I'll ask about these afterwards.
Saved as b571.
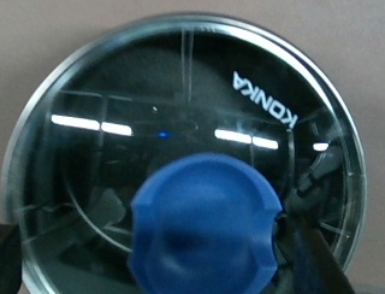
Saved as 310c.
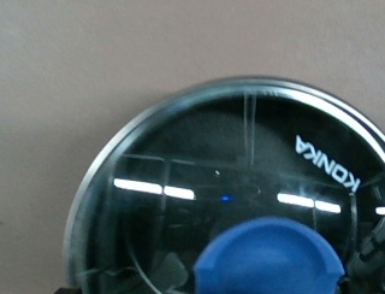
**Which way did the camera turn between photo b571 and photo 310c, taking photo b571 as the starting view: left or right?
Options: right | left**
left

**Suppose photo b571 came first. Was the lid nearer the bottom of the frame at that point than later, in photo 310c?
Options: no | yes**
no

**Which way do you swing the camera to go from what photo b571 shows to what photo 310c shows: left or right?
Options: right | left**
left

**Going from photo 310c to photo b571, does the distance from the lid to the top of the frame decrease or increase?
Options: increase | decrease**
decrease

